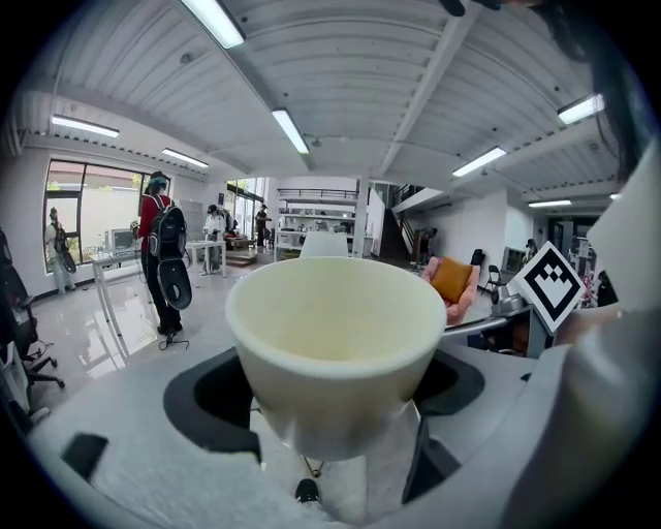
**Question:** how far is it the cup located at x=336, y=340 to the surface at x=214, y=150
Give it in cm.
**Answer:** Straight line: 410.3 cm.

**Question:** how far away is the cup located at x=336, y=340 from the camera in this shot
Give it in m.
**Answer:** 0.127 m, roughly.

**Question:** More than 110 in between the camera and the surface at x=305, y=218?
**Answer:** Yes.

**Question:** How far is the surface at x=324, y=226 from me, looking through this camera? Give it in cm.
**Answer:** The camera is 360.3 cm from the surface at x=324, y=226.

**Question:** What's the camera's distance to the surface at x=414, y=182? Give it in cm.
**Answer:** Approximately 353.0 cm.

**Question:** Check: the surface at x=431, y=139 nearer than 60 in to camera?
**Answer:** No.

